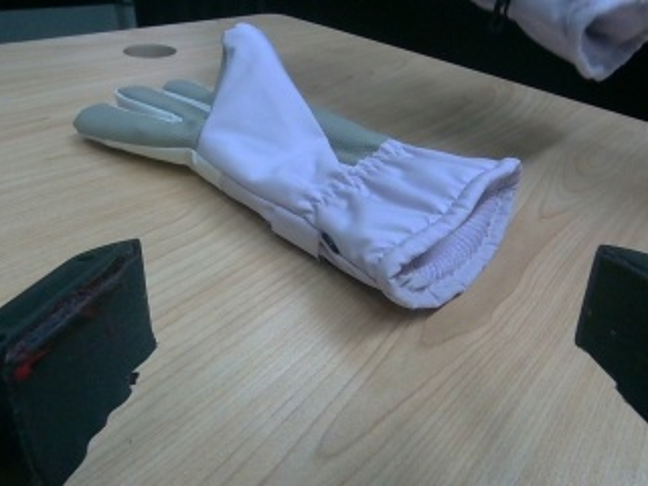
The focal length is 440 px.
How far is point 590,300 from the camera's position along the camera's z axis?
3.44 inches

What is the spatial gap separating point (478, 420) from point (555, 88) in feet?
1.433

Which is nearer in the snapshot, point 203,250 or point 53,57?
point 203,250

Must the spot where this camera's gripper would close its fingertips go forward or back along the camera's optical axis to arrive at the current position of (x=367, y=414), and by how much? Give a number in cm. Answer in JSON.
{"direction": "forward", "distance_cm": 2.7}

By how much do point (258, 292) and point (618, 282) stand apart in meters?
0.129

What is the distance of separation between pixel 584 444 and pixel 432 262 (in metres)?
0.078

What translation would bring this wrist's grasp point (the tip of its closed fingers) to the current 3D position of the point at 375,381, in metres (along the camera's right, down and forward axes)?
(0.009, 0.040, 0.037)

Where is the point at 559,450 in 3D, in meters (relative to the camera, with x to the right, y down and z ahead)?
(0.074, 0.065, 0.136)

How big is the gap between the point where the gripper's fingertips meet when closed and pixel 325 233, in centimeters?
6.5

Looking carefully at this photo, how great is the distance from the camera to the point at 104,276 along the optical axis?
2.86 inches

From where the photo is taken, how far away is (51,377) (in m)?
0.060

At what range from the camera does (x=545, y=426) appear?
0.469 feet

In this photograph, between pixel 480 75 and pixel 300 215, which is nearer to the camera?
pixel 300 215

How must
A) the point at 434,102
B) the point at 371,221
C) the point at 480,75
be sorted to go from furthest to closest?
the point at 480,75
the point at 434,102
the point at 371,221

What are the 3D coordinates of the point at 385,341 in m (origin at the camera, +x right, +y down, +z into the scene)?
(0.023, 0.037, 0.166)

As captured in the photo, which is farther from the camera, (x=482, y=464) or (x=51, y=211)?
(x=51, y=211)

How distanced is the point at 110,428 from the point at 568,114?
0.416 metres

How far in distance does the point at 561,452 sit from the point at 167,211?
0.192 m

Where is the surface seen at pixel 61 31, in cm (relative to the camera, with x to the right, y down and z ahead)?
(-85.9, -69.3, 142.5)

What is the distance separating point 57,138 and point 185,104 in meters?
0.082

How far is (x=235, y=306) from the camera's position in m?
0.172

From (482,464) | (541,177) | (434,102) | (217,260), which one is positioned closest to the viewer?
(482,464)

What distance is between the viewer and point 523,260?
214 millimetres

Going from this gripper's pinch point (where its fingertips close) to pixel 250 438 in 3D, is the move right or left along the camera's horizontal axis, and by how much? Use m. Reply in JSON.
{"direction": "left", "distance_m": 0.031}

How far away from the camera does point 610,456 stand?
136 mm

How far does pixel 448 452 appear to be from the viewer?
0.435 feet

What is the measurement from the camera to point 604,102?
44.0cm
